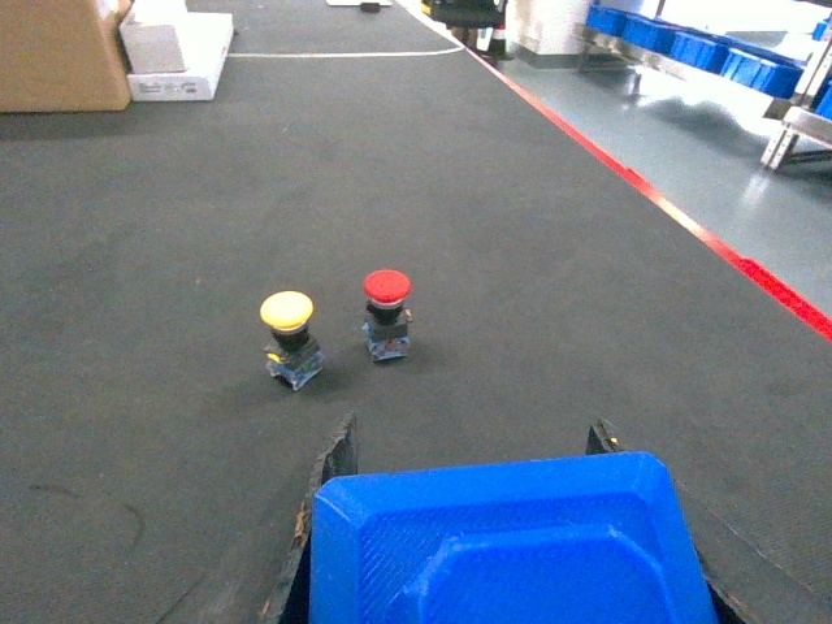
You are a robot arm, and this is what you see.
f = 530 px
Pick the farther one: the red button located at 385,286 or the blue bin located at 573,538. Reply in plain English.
The red button.

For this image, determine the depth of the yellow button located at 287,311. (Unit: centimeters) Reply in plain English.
40.3 centimeters.

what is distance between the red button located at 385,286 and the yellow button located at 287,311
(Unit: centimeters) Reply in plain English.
Estimated: 8.1 centimeters.

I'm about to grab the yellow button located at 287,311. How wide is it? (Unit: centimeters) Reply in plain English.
3.9 centimeters

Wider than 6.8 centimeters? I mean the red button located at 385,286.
No

